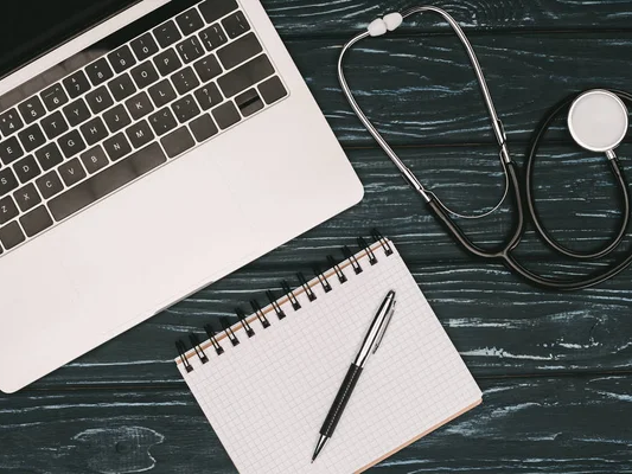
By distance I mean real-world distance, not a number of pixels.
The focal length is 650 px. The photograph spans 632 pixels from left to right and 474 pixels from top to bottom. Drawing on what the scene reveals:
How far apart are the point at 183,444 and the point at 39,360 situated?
18 centimetres

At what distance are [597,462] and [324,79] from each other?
0.53m

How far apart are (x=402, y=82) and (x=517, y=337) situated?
32cm

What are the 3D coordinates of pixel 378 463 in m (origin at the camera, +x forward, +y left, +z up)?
(0.73, -0.07, -0.25)

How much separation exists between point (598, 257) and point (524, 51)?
0.25m

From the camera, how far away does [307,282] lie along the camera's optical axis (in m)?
0.72

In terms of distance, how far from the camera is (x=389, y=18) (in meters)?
0.71

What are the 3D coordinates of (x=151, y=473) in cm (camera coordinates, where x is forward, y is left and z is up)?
(73, 19, -27)

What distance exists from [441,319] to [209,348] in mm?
262

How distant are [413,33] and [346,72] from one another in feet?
0.29

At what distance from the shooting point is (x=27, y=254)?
0.65 metres

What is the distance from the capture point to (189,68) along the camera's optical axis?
2.17 ft

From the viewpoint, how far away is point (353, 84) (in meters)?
0.74

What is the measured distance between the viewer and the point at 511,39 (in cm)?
74

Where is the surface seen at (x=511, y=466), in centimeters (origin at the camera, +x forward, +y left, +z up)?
(73, -22, -26)

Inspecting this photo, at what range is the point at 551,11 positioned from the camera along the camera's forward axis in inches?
29.2

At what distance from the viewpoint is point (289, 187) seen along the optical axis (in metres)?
0.67

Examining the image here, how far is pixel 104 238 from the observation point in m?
0.66
